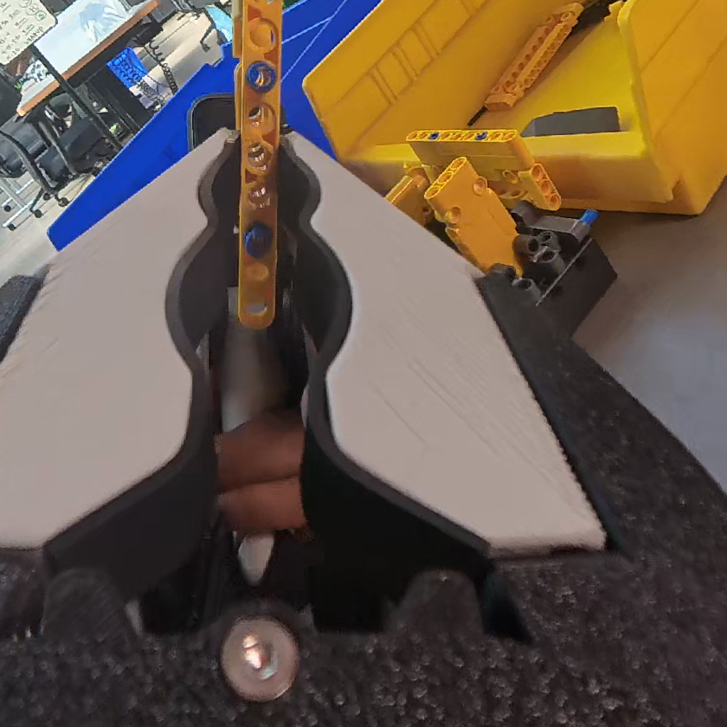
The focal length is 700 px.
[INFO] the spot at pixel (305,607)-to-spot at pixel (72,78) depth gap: 2116 millimeters
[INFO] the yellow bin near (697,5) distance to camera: 258 millimeters
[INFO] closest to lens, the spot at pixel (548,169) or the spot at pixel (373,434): The spot at pixel (373,434)
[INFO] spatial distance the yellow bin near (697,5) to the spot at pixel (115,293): 265 millimeters
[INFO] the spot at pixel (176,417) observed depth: 76 millimeters
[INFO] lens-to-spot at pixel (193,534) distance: 80 millimeters
